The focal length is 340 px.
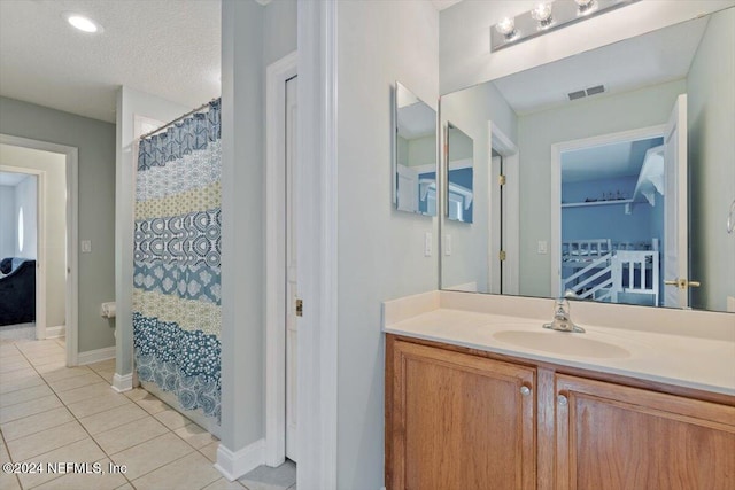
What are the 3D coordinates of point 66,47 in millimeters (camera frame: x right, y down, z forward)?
(-2014, -1320, 2277)

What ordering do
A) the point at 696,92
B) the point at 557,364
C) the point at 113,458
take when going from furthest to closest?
the point at 113,458 → the point at 696,92 → the point at 557,364

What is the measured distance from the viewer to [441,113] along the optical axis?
6.16 feet

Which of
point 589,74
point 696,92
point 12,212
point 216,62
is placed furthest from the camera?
point 12,212

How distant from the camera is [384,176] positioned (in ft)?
4.83

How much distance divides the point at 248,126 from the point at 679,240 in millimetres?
1947

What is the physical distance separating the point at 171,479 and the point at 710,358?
2.23 metres

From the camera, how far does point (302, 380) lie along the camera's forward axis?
1261mm

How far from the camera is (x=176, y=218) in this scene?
2.28 metres

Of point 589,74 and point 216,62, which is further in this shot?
point 216,62

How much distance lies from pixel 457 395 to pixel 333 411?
45 cm

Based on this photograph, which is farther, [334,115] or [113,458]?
[113,458]

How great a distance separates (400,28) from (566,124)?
895 mm

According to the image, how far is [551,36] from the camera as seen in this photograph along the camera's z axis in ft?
5.20

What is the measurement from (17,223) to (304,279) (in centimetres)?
880

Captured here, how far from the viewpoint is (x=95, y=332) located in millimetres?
3406

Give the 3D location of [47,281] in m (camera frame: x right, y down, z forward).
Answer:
(-3.97, 0.46, 4.23)

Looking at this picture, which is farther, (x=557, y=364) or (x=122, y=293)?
(x=122, y=293)

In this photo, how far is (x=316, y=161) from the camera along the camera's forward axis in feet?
4.05

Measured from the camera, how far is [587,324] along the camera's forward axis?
57.3 inches

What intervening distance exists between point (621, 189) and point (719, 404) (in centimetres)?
89

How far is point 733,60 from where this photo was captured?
1.19 m

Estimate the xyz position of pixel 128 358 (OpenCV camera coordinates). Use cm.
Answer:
(-194, 92, 277)
